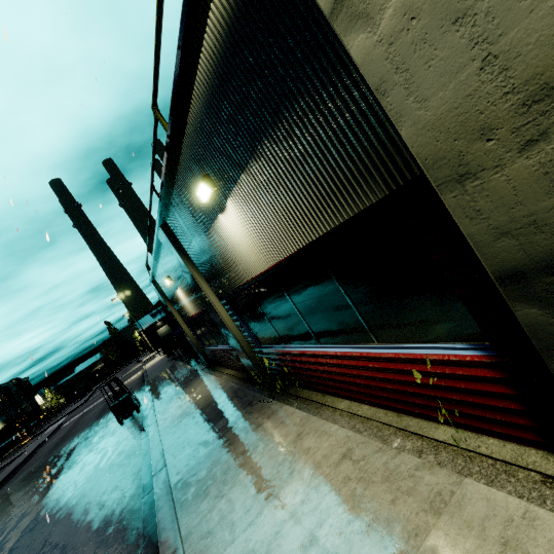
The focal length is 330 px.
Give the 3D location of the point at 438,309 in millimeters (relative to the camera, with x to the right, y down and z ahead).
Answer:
(1513, 306, 3096)

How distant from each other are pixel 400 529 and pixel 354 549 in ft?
1.51

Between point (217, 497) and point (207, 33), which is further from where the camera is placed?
point (217, 497)

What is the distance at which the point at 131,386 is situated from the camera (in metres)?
33.4

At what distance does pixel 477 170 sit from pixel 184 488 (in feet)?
21.8

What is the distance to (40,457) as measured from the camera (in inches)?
993

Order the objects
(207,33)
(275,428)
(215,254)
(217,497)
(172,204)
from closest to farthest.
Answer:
(207,33) → (217,497) → (275,428) → (215,254) → (172,204)

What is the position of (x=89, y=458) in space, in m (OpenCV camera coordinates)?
(-8.09, 7.85, 14.37)

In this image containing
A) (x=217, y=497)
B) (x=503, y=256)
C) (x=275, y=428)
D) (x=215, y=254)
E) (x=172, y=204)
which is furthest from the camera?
(x=172, y=204)

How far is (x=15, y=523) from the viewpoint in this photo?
39.4ft

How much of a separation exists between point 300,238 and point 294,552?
3.28 metres

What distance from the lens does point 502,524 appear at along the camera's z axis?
8.06 ft

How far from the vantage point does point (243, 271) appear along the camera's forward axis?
6139 millimetres

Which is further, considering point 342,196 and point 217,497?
point 217,497

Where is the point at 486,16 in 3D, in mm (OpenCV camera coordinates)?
(944, -1172, 1458)

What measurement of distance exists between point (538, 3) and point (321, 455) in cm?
473

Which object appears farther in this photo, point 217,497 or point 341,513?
point 217,497

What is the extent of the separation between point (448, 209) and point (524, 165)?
510mm

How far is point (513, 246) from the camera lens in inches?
75.4

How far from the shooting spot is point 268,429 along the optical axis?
20.0 feet

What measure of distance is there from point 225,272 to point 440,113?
5.58 m

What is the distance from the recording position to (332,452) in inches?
172

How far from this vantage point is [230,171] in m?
4.45
